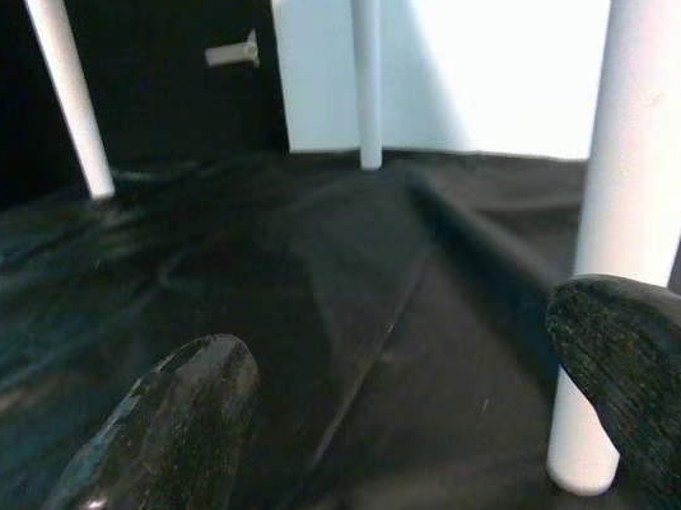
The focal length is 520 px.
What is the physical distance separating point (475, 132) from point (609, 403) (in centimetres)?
61.6

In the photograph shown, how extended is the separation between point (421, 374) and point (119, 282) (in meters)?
0.261

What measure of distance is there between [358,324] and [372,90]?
0.343 metres

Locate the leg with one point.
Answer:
(633,210)

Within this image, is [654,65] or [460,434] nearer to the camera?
[654,65]

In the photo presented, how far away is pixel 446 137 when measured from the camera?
67.4 centimetres

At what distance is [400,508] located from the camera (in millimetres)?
226

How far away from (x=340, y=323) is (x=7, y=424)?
20.7 cm

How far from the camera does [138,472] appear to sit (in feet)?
0.201

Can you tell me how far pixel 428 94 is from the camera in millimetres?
665

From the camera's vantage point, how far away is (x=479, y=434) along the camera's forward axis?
0.886 ft

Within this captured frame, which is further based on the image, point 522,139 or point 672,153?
point 522,139

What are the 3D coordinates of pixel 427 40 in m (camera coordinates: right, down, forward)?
(0.108, -0.269, 0.644)

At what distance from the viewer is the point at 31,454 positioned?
0.818ft

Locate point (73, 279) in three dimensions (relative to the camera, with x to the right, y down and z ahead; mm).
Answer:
(-223, 20, 433)

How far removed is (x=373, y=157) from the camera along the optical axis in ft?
2.293

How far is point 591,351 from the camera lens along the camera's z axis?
0.087 m

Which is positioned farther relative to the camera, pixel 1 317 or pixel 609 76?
pixel 1 317
